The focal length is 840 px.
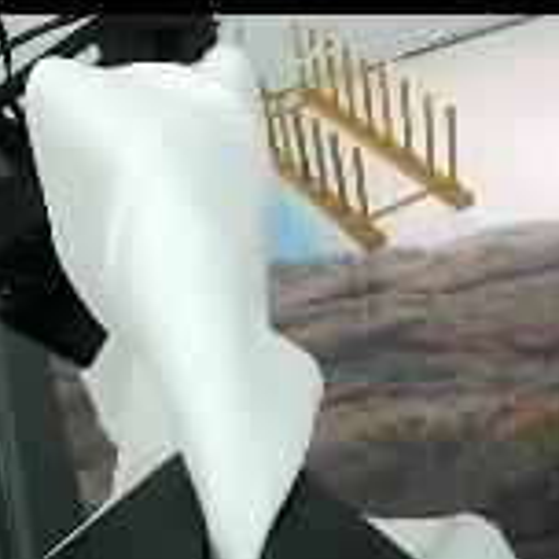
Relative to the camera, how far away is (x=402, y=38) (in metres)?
1.247

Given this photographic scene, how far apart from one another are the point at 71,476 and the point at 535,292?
44.1 centimetres

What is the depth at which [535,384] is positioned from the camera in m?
0.686

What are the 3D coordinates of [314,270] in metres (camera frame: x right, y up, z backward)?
(0.035, 0.009, -0.861)

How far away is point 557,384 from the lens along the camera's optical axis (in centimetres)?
68.1

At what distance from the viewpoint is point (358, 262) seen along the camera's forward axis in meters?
0.859

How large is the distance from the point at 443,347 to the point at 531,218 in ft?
0.694

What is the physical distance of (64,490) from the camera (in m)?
0.655

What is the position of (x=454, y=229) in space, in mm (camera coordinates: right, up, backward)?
(177, 49, -881)

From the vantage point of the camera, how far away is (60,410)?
0.733m

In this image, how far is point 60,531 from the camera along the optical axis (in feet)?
2.039

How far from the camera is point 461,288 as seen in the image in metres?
0.804

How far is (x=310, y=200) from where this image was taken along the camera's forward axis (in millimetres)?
969

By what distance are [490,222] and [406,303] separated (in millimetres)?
151

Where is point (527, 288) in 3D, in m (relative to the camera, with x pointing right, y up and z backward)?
(0.226, -0.009, -0.789)
